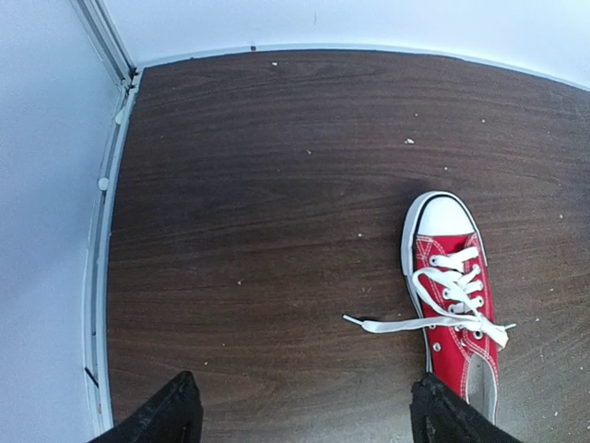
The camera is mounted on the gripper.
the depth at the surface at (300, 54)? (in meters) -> 0.399
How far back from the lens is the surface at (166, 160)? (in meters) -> 0.335
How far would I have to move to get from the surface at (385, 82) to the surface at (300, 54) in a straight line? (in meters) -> 0.129
